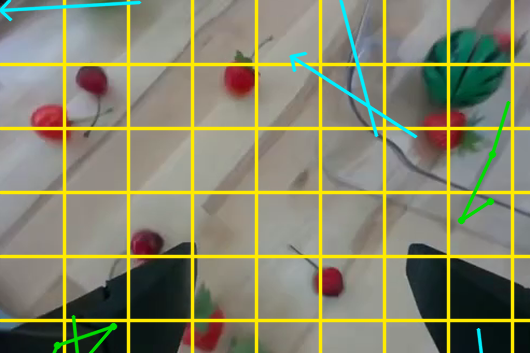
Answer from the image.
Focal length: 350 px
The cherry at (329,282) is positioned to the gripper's right.
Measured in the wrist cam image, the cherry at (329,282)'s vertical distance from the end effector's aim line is 8.9 cm down.
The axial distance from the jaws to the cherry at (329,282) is 12.0 cm.
